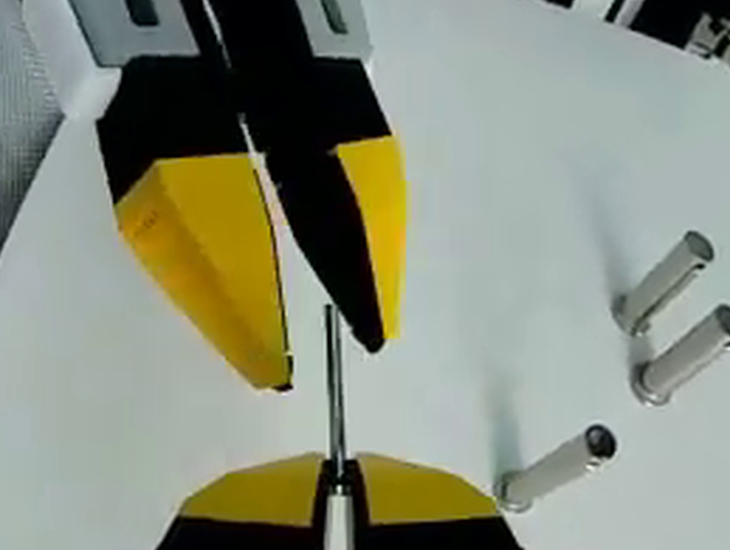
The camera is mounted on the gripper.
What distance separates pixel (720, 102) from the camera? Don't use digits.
five hundred seventeen millimetres
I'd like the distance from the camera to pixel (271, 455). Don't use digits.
two hundred seventeen millimetres
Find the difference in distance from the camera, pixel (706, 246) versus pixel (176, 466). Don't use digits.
fifty-four millimetres
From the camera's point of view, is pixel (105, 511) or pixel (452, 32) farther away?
pixel (452, 32)
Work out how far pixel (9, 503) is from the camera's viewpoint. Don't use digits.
one hundred seventy-four millimetres
